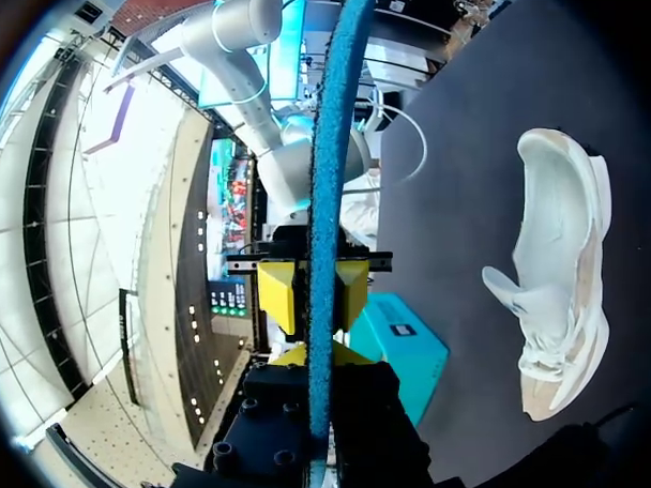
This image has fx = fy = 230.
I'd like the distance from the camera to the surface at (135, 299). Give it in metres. 3.267 metres
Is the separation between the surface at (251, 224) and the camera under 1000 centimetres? Yes
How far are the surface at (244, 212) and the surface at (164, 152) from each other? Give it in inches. 110.7 inches
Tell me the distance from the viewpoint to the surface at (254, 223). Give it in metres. 6.256 metres
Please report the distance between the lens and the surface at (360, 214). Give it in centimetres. 145.0 centimetres
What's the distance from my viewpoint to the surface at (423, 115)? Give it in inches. 20.4 inches
